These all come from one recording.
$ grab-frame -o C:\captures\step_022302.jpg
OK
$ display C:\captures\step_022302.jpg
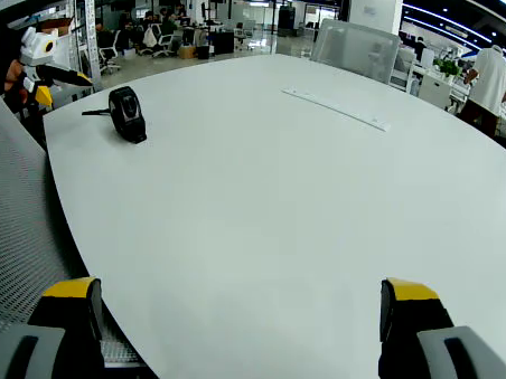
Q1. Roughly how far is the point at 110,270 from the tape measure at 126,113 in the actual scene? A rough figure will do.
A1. Somewhere around 269 millimetres.

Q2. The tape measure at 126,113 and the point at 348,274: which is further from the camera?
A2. The tape measure at 126,113 is deeper.

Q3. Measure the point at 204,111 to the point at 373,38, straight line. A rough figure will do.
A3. ~988 millimetres

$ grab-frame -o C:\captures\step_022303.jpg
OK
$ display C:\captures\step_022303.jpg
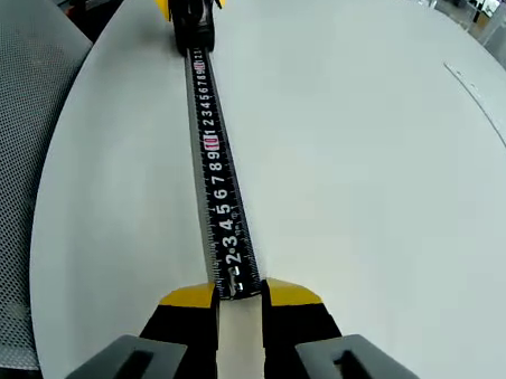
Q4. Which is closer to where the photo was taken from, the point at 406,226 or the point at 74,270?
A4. Going with the point at 74,270.

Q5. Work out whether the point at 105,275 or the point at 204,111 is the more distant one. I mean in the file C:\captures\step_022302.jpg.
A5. The point at 204,111 is deeper.

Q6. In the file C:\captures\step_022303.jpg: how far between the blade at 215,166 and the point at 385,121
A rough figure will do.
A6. 164 millimetres

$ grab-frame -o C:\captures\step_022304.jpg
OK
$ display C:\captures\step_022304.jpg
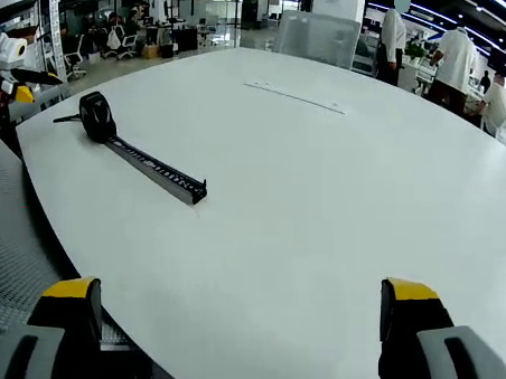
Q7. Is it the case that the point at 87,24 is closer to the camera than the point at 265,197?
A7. No

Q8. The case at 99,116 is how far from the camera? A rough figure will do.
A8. Maybe 342 millimetres.

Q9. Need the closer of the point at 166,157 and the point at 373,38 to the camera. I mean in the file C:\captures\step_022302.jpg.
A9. That would be the point at 166,157.

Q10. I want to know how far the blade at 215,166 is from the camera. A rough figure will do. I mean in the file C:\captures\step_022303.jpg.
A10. It's 151 millimetres away.

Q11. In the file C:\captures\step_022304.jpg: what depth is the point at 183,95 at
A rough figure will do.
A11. It's roughly 550 millimetres from the lens.

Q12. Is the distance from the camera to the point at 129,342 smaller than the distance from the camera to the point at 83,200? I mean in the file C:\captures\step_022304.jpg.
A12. Yes

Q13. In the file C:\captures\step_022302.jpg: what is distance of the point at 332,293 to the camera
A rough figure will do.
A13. Close to 201 millimetres.

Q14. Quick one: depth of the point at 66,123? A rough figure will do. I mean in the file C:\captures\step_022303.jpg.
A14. Close to 183 millimetres.

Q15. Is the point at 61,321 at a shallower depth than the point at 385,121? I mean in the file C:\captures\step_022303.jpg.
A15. Yes

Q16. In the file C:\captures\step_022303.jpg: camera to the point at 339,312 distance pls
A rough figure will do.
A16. Around 124 millimetres.

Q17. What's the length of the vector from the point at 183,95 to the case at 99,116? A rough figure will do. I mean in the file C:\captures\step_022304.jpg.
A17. About 254 millimetres, straight-line.

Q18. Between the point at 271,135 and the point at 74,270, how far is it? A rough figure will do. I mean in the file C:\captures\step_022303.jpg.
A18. approx 179 millimetres

